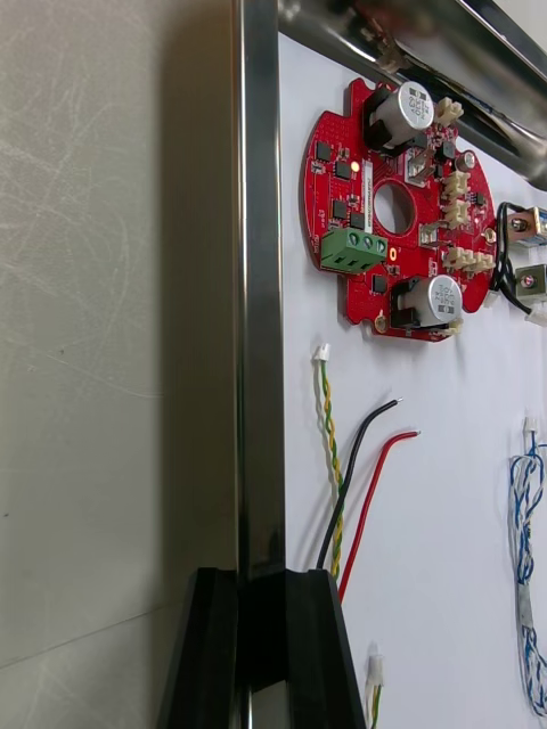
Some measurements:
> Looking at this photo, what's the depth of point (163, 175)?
119 millimeters
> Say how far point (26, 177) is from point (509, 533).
244 millimeters
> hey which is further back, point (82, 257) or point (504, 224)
point (504, 224)
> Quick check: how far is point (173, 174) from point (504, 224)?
152 millimeters
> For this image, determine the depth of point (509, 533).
218 millimeters
